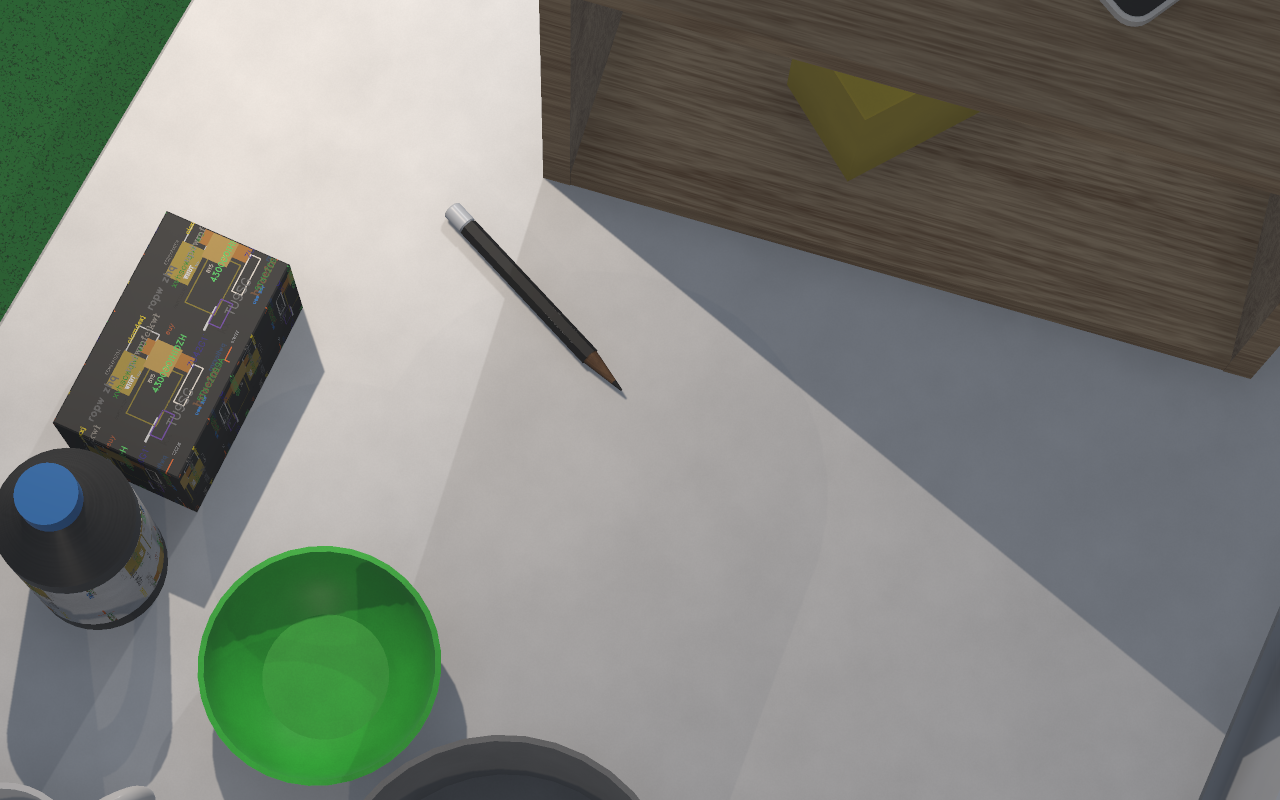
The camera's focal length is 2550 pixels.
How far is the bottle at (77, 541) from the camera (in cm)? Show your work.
True span ≈ 6.8 cm
Edges: (29, 587), (133, 490)
Span in pixels = √((133 - 29)² + (587 - 490)²) = 142 px
Distance = focal length × true span / span in pixels = 2550 × 6.8 / 142 = 122.1 cm
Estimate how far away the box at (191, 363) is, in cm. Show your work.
True span ≈ 9.1 cm
Edges: (108, 321), (256, 397)
Span in pixels = √((256 - 108)² + (397 - 321)²) = 166 px
Distance = focal length × true span / span in pixels = 2550 × 9.1 / 166 = 139.8 cm
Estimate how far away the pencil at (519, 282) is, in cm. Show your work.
True span ≈ 13.7 cm
Edges: (449, 207), (621, 390)
Span in pixels = √((621 - 449)² + (390 - 207)²) = 251 px
Distance = focal length × true span / span in pixels = 2550 × 13.7 / 251 = 139.2 cm
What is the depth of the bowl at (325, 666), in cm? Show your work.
True span ≈ 12.1 cm
Edges: (198, 666), (440, 666)
Span in pixels = 440 - 198 = 242 px
Distance = focal length × true span / span in pixels = 2550 × 12.1 / 242 = 127.5 cm
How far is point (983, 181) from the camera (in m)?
1.387
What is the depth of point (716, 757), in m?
1.308
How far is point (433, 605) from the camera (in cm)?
132.7
